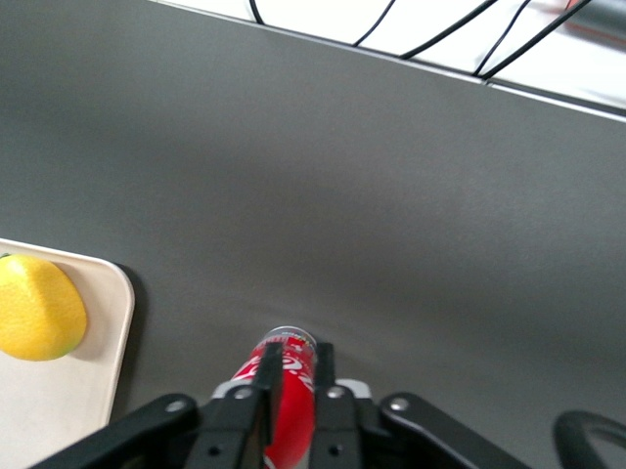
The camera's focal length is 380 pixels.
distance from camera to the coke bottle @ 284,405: 0.154 metres.
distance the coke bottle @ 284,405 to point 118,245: 0.220 metres.
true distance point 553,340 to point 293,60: 0.310 metres.
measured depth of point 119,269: 0.296 metres.
